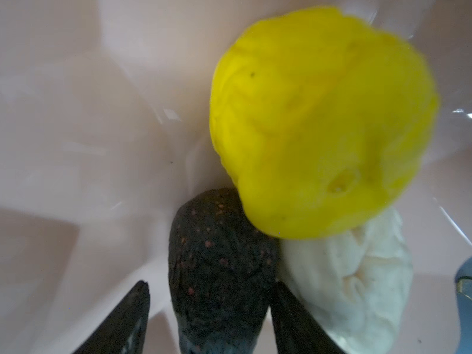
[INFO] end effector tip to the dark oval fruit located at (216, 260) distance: 2.9cm.
